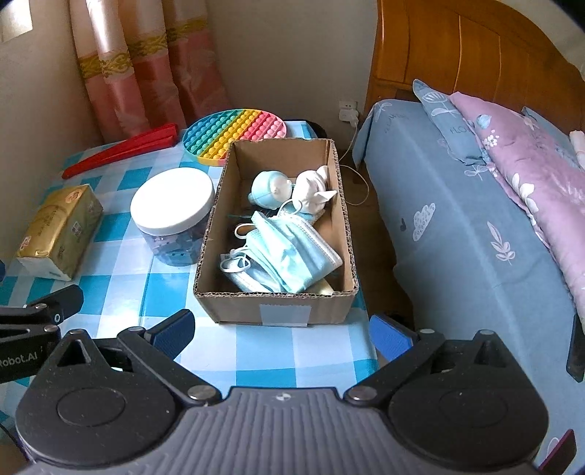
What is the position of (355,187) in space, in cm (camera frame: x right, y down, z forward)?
(33.0, -28.7, 118.4)

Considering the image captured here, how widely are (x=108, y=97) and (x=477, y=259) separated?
3.123ft

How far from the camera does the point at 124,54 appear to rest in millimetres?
395

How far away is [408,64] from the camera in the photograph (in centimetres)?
77.9

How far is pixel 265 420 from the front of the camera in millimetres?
48

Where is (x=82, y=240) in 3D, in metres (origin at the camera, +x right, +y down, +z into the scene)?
(-0.286, -0.014, 0.312)

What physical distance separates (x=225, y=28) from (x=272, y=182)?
96.4 centimetres

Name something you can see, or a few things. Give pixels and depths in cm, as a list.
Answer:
- white soft toy (311, 190): 30.3 cm
- cardboard box (277, 311): 23.1 cm
- blue-and-white soft toy (268, 190): 30.7 cm

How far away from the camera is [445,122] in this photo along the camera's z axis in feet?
2.362

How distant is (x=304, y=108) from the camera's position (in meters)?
1.127

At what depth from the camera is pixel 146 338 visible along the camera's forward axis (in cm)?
8.7

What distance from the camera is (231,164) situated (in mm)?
335

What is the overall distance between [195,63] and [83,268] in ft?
2.571

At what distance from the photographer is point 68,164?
46.2 cm

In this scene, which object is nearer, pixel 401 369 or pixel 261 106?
pixel 401 369

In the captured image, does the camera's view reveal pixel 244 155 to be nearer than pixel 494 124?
Yes

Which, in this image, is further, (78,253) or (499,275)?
(499,275)

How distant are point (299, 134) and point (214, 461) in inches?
20.67
